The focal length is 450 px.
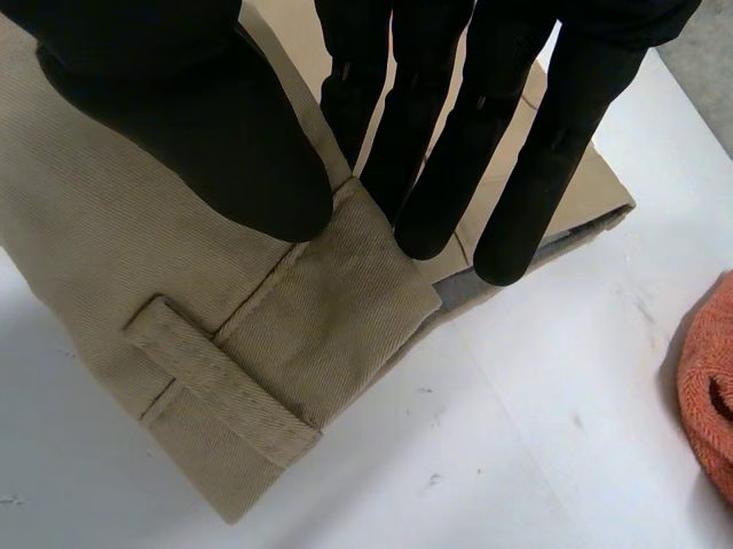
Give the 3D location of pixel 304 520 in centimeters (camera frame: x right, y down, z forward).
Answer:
(-1.9, 8.3, 14.8)

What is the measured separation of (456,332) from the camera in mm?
210

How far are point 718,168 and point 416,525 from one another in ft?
1.80

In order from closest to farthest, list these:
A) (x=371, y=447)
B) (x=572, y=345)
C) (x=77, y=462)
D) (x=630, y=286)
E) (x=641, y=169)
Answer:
(x=77, y=462) → (x=371, y=447) → (x=572, y=345) → (x=630, y=286) → (x=641, y=169)

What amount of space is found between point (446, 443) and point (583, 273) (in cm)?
15.5

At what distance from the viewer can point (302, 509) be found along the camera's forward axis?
149 millimetres

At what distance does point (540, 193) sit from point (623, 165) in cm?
30.9

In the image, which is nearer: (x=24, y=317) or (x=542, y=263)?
(x=24, y=317)

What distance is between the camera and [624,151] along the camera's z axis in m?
0.38

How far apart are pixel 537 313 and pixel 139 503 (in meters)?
0.20

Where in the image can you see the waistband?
(308,332)

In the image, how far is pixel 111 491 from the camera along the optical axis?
12.7 cm

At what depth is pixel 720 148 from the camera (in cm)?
54.1

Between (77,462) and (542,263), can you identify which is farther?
(542,263)

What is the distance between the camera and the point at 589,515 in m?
0.21

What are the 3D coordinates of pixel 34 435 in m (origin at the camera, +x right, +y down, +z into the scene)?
(-0.091, 0.046, 0.124)

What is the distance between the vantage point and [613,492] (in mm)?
222

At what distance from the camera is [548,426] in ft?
0.71
